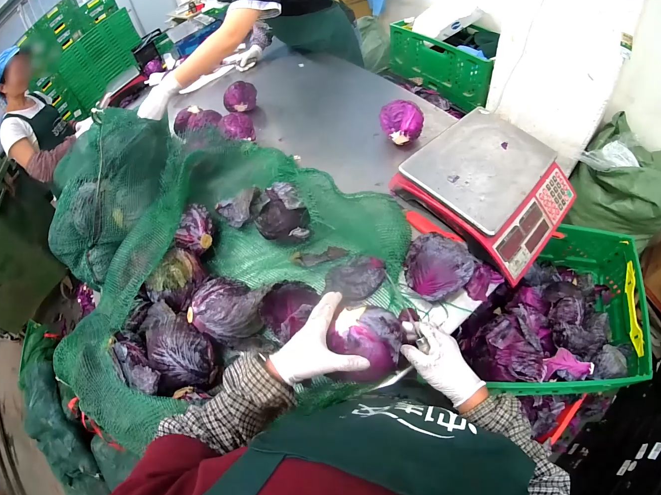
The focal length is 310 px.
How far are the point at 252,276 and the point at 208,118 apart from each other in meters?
0.506

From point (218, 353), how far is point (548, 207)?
70.0 centimetres

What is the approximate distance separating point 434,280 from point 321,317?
0.232 metres

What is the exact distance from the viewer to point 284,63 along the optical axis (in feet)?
3.458

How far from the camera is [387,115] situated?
25.51 inches

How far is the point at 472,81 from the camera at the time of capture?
1.081 m

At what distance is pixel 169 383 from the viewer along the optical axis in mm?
446

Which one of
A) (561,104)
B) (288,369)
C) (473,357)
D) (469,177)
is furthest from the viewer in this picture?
(561,104)

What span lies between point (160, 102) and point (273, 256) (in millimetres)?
539

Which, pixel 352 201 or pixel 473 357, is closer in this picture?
pixel 352 201

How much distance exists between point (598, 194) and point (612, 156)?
17.5 cm

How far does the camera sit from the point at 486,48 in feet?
3.827

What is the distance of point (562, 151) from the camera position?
3.035 ft

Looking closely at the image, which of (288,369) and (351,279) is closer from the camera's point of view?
(288,369)

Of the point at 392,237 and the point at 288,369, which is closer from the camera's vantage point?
the point at 288,369

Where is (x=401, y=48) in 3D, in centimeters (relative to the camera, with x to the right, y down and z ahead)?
(33.7, -100.9, 127.8)

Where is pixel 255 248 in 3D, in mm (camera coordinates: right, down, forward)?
(-160, 3, 639)

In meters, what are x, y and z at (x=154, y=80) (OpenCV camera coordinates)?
(-0.945, -0.851, 1.224)

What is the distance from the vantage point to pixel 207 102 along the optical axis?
1093 millimetres

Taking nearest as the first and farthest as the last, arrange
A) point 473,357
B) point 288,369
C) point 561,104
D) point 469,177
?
point 288,369 → point 469,177 → point 473,357 → point 561,104

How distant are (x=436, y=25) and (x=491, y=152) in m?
1.088

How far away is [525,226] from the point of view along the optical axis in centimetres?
48.5

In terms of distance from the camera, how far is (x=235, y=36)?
0.653m
